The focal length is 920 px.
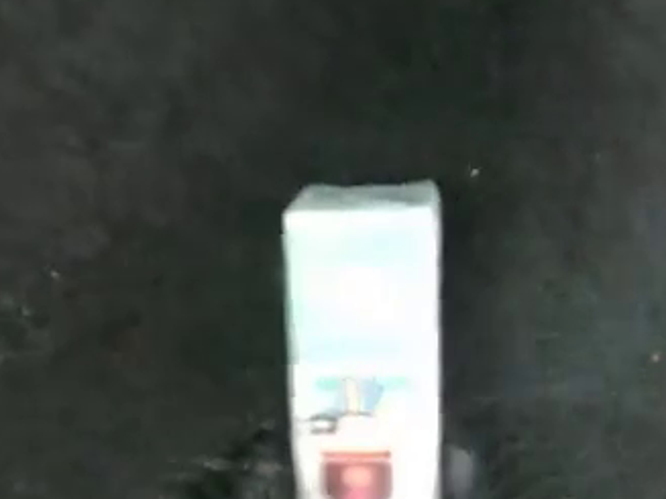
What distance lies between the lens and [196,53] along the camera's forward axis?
11.9 centimetres

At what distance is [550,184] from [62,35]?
0.064 meters

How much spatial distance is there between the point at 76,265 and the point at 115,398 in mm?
19

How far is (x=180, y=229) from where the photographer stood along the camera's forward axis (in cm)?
12.5

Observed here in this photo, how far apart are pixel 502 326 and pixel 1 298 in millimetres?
68

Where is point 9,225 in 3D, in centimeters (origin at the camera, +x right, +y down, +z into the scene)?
(-4.2, -0.3, 12.6)

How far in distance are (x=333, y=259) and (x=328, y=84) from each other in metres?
0.024

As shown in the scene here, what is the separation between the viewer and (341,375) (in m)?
0.111

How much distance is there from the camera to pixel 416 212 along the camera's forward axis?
0.110 m

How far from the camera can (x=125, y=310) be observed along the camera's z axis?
5.03 inches

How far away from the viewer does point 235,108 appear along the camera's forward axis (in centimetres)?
12.0

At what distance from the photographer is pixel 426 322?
108mm

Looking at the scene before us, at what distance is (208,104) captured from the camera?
0.395ft

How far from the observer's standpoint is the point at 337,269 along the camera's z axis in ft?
0.360

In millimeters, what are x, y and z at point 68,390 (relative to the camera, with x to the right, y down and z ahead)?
(-37, 20, 131)

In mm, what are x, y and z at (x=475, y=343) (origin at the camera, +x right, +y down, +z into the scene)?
(20, 13, 126)

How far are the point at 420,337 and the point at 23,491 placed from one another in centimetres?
6.5

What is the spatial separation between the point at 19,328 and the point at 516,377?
2.69 inches
